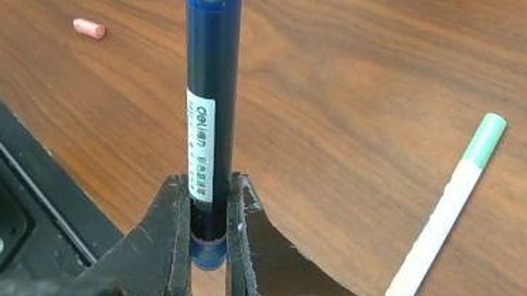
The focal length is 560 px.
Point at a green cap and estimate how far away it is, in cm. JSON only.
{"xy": [482, 145], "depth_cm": 30.4}
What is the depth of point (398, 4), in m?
0.37
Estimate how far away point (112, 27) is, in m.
0.50
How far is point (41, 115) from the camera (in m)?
0.51
